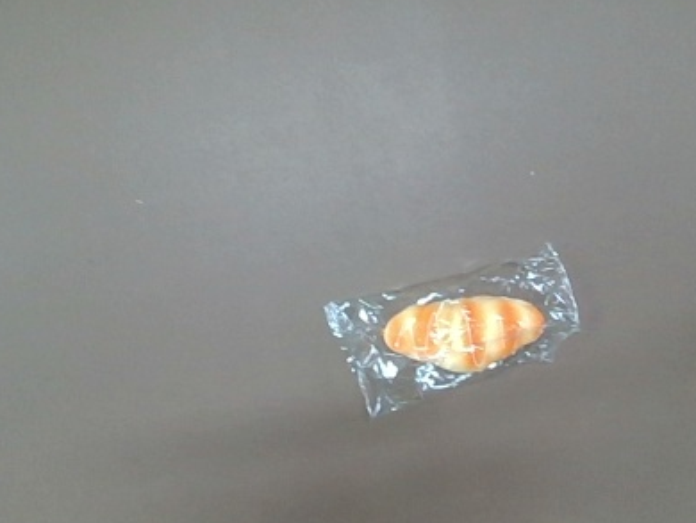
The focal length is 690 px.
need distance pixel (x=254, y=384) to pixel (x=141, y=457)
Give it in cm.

12 cm

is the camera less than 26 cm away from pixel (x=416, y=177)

no

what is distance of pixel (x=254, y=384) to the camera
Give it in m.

0.59 m

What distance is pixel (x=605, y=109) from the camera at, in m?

0.58 m

